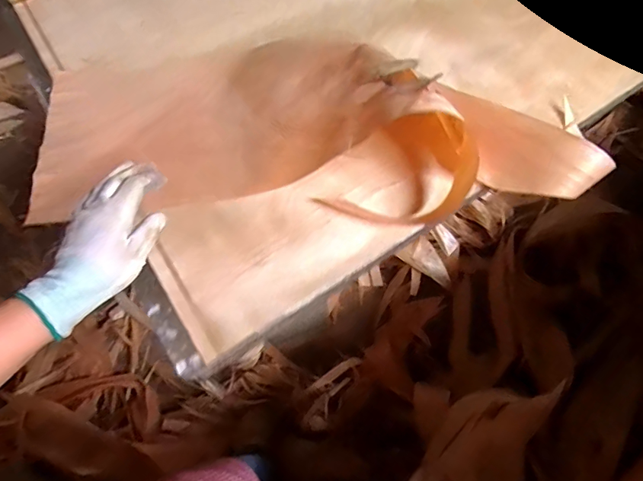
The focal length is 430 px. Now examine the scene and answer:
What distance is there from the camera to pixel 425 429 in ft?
3.350

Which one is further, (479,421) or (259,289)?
(479,421)

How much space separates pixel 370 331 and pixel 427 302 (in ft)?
0.666

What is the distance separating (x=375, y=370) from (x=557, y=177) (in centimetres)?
71.9

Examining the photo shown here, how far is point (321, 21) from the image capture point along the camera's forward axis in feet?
2.403

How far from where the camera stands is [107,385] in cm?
125.7

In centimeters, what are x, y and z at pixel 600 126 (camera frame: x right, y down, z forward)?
(111.4, -45.4, 169.8)

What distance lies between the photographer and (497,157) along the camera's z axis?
0.635 metres

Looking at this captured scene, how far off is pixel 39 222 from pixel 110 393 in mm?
834

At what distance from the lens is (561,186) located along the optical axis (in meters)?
0.633

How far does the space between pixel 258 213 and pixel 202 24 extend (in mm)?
403

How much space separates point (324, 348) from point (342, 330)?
0.258 ft

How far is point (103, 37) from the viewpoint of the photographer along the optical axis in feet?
2.477

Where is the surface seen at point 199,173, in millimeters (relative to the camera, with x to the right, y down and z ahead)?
(-177, -97, 615)

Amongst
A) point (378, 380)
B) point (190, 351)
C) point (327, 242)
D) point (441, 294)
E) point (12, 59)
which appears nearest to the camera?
point (190, 351)

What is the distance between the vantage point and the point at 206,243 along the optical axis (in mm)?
571

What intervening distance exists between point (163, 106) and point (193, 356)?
413 millimetres

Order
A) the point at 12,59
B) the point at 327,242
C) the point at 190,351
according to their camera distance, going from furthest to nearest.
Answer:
the point at 12,59 > the point at 327,242 > the point at 190,351

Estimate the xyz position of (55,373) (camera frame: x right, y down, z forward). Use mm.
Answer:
(-787, 393, 1258)

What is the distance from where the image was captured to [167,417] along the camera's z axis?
1.188 metres

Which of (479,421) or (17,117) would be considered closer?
(479,421)

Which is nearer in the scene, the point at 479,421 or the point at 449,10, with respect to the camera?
the point at 449,10

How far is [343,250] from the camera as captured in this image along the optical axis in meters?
0.566
